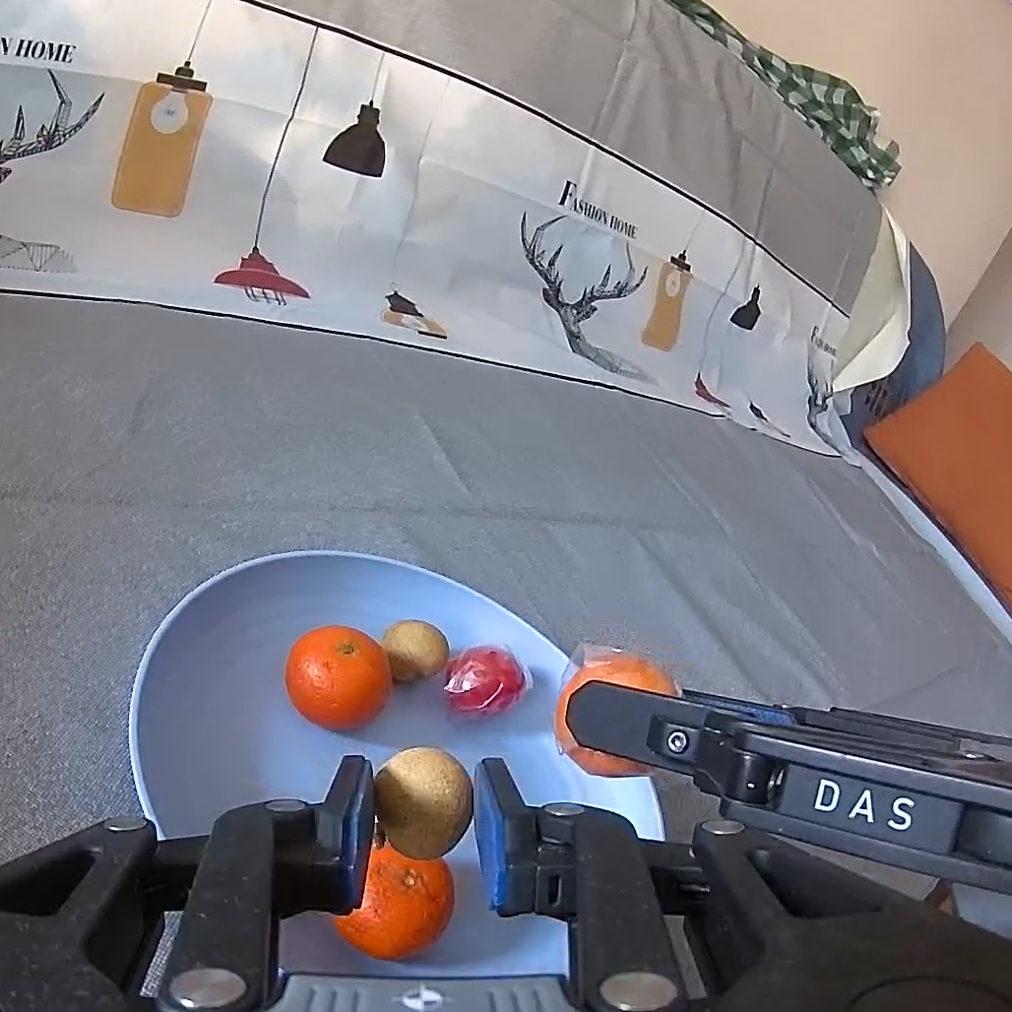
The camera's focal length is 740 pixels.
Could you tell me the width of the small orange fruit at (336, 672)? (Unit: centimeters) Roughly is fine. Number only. 4
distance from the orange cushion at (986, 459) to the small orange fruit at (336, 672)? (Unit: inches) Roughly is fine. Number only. 59
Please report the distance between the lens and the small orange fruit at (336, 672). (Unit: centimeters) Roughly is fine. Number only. 25
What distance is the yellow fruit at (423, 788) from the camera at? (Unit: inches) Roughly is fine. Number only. 5
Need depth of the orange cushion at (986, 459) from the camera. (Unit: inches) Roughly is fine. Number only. 45
